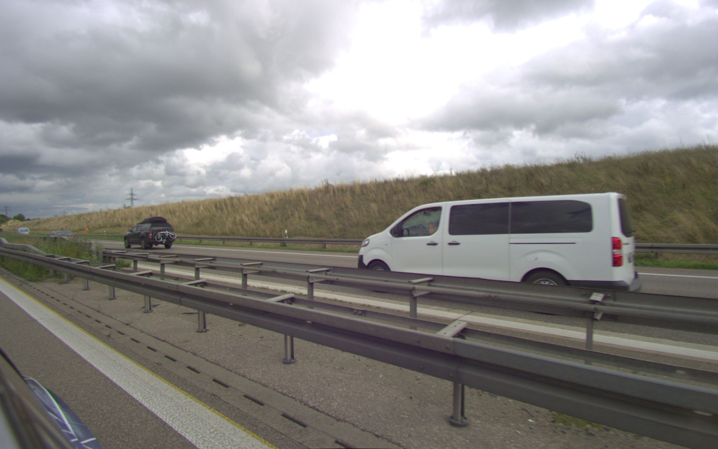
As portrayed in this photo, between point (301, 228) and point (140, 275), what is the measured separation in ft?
75.4

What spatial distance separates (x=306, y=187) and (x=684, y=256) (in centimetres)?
3998

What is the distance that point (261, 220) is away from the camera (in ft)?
136

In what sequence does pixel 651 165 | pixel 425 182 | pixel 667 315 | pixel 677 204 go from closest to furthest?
1. pixel 667 315
2. pixel 677 204
3. pixel 651 165
4. pixel 425 182

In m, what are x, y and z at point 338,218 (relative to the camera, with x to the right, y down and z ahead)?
(-1.30, -0.45, 33.54)

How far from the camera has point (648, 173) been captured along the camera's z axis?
70.9 feet

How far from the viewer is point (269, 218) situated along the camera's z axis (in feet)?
132

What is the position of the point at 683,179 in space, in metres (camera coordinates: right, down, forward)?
(17.66, -2.28, 19.99)

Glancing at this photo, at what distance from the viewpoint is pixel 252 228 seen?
131 feet

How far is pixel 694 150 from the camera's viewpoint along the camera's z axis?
2187 cm

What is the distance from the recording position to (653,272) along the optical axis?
491 centimetres

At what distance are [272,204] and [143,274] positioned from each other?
104 feet

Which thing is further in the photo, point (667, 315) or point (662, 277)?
point (662, 277)

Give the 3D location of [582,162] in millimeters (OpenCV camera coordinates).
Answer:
(15478, -3957, 25167)

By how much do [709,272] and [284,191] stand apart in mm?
43936

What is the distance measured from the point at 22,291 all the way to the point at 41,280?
2221 millimetres

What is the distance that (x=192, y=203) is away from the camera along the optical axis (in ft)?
204

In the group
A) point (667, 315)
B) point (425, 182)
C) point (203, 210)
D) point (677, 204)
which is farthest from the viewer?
point (203, 210)

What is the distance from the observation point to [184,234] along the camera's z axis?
78.9 feet

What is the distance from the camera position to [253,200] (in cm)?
4833

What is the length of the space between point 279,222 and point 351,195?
7977 millimetres

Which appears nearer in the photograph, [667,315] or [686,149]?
[667,315]

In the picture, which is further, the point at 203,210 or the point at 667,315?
the point at 203,210
